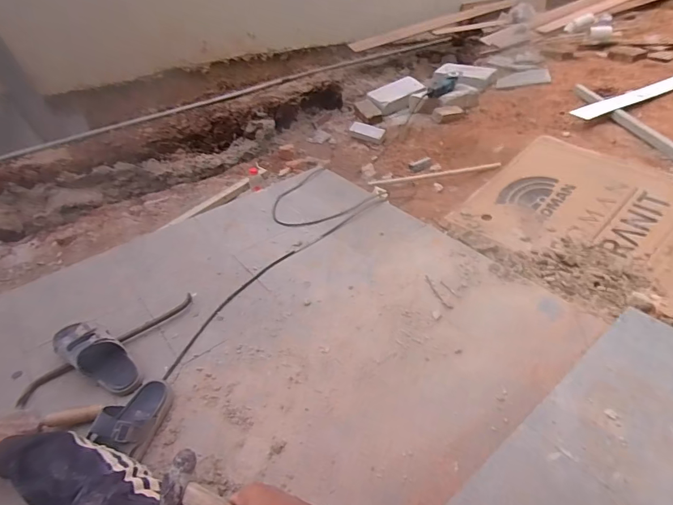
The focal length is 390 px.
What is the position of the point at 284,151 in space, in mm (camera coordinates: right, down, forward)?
(-307, -586, 2275)

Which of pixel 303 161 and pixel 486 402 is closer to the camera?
pixel 486 402

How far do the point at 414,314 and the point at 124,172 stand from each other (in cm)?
217.6

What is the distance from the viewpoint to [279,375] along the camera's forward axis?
89.3 centimetres

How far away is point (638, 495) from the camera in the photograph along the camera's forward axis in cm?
62.7

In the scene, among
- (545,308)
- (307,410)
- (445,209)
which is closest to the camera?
(307,410)

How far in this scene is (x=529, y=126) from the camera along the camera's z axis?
202.9cm

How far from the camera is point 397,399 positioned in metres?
0.85

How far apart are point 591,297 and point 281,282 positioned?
0.86 meters

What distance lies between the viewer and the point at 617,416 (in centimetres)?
72.8

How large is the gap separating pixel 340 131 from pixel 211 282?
5.164 ft

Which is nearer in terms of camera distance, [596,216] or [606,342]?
[606,342]

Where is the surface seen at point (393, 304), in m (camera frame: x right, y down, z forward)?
(0.158, 0.146, 1.079)

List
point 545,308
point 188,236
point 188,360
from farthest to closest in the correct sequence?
1. point 188,236
2. point 545,308
3. point 188,360

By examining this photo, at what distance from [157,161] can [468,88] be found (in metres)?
1.96

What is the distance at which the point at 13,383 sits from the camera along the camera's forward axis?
2.907 feet

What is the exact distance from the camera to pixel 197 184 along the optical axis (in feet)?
6.65

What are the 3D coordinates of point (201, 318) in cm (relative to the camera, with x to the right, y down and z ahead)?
(-36.8, 18.1, 103.3)

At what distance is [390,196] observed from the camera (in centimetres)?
172.6

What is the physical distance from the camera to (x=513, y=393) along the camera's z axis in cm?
86.9

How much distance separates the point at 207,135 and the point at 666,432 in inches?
105.03

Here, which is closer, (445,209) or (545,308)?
(545,308)
